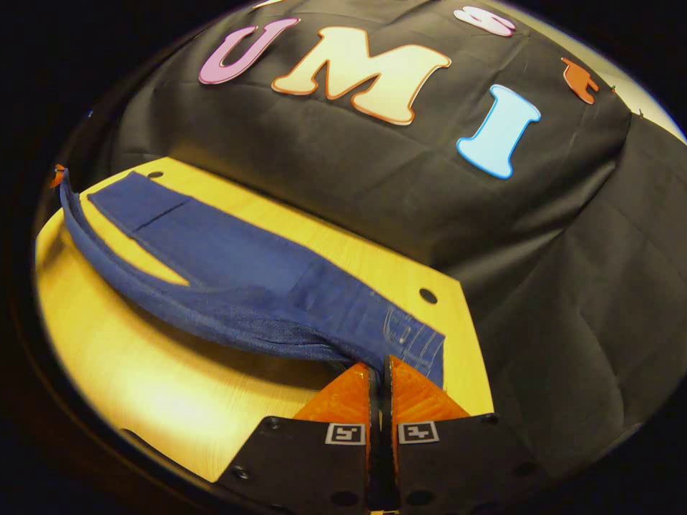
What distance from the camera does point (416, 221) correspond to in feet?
1.785

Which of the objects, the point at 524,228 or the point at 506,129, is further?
the point at 524,228

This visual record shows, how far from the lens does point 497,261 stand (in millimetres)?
591

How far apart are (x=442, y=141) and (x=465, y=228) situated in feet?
0.876

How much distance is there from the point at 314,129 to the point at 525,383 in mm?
984

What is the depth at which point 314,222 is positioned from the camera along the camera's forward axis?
575mm

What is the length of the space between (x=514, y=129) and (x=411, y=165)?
0.973 feet

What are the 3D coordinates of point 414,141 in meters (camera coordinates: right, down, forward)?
(0.143, -0.287, 0.421)

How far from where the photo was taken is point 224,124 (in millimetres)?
415

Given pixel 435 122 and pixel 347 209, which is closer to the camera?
pixel 435 122

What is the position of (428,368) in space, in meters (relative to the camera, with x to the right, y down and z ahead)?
(0.131, 0.205, 0.313)

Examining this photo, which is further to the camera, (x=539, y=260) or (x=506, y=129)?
(x=539, y=260)

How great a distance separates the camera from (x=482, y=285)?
640 mm

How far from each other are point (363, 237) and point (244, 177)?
0.371 metres

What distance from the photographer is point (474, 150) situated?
0.410m

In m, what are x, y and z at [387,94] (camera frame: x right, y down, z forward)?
(0.071, -0.384, 0.352)

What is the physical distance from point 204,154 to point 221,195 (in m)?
0.168

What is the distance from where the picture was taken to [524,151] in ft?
1.243

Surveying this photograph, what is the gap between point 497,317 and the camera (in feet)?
2.082

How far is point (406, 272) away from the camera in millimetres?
562

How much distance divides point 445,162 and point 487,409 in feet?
1.947
